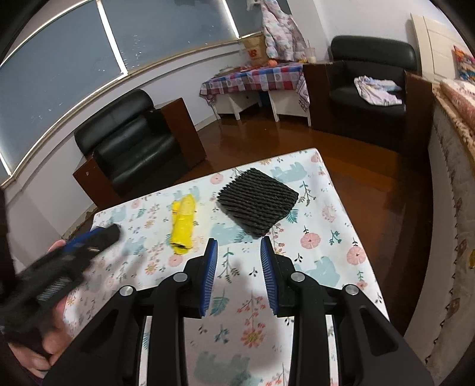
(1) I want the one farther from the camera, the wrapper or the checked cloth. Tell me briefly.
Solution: Looks like the checked cloth.
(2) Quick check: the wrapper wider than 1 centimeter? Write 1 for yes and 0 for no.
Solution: 1
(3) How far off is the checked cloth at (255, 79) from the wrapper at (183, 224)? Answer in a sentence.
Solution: My estimate is 157.2 centimeters.
